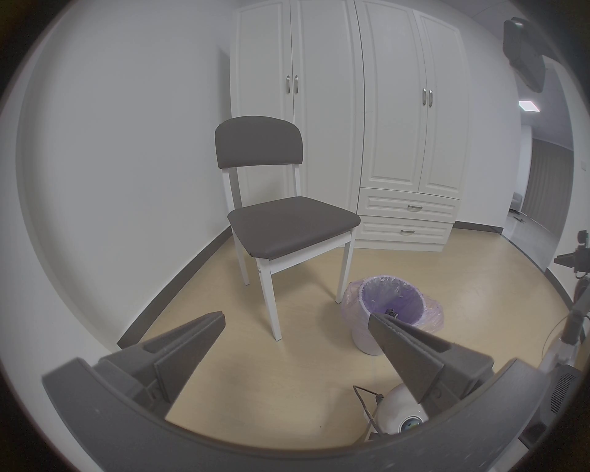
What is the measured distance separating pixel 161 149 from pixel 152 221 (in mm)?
371

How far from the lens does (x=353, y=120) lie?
0.732 metres

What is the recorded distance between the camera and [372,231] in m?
1.039

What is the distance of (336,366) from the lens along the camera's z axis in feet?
1.501

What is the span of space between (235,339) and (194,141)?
3.683 feet

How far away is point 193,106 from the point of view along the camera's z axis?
71.5 centimetres

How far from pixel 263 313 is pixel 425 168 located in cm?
123.4

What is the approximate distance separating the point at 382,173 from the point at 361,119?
336 millimetres

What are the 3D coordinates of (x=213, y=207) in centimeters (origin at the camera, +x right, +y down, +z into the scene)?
(-60.2, -21.9, 109.7)

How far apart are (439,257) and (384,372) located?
1018 mm

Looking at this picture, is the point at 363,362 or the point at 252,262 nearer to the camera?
the point at 363,362

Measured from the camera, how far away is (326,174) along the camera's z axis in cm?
91.2

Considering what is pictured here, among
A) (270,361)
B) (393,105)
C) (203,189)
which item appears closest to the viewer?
(270,361)

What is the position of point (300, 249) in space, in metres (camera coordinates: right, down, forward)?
(0.014, 0.035, 0.425)

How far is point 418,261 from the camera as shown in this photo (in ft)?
3.075

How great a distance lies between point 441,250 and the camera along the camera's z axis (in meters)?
1.000

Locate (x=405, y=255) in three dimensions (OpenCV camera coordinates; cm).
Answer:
(81.4, 13.3, 101.7)

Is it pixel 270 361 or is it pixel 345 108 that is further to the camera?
pixel 345 108

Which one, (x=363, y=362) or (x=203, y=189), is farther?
(x=203, y=189)

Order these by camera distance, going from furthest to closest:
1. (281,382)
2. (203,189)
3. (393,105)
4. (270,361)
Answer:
(203,189) > (393,105) > (270,361) > (281,382)

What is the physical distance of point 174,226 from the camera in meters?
0.752

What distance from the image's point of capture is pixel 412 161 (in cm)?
76.8

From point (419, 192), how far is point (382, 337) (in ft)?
3.709
